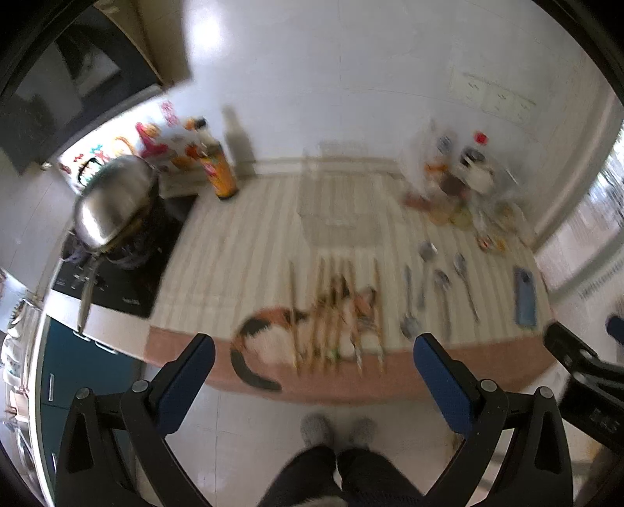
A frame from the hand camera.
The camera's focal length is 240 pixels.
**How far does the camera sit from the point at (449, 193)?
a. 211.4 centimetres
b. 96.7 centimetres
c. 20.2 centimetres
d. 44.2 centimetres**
d.

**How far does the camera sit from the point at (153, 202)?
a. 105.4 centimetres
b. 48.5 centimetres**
b.

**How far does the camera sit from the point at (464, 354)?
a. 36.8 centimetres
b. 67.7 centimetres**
a.

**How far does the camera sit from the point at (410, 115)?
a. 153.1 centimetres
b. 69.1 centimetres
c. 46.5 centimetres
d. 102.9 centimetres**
c.

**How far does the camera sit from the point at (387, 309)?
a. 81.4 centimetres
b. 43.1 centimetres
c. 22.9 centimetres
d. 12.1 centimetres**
b.

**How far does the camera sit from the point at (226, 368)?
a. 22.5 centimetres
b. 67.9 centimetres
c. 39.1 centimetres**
c.

